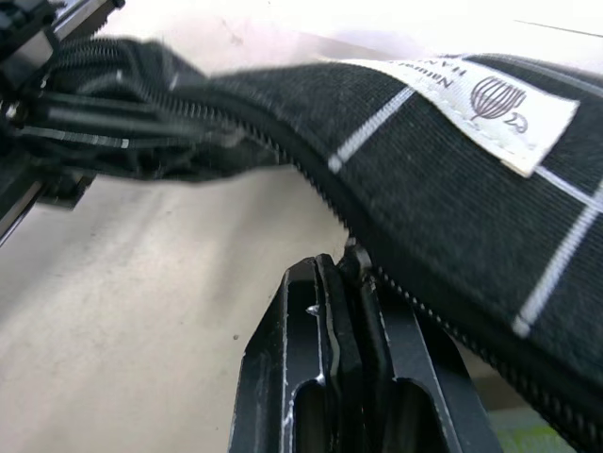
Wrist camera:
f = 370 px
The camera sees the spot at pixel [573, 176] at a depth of 7 cm.
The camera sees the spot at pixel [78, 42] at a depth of 11 cm.
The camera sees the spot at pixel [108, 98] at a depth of 10 cm.
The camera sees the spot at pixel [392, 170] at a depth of 7 cm.
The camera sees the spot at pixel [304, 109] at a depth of 7 cm.
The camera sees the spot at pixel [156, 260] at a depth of 17 cm.
